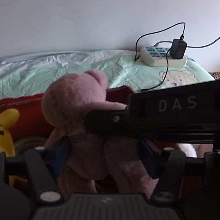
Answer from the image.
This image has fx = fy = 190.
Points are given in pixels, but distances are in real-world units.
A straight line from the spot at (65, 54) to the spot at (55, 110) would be 46.7 cm long.
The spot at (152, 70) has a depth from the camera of 60.3 cm.
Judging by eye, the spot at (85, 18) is 54.6 cm from the camera.
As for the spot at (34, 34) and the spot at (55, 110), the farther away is the spot at (34, 34).
